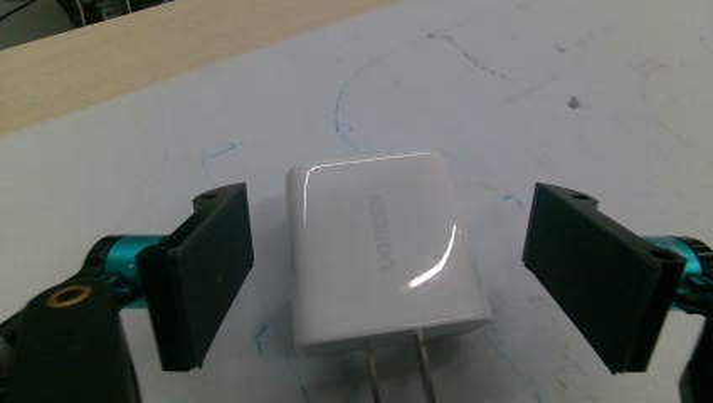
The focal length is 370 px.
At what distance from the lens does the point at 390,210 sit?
0.321ft

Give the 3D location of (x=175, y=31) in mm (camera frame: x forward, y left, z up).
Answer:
(195, 98, 92)

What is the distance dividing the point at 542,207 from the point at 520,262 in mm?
33

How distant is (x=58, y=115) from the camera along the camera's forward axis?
0.17 m

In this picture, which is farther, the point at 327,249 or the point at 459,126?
the point at 459,126

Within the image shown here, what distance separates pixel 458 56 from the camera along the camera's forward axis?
0.16 metres

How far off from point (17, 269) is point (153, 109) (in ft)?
0.23

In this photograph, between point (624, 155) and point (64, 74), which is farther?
point (64, 74)

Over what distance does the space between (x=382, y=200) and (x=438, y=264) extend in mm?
22

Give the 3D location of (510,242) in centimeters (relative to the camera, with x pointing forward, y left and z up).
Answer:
(12.1, -5.1, -1.4)

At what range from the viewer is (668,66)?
0.16 meters

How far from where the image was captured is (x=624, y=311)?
67mm

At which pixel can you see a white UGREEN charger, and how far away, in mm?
(382, 247), 93 mm

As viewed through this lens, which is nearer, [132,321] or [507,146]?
[132,321]

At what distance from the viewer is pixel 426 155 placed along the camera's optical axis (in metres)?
0.10

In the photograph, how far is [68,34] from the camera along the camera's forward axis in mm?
197

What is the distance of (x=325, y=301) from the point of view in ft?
0.29

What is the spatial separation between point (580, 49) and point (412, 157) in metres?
0.12
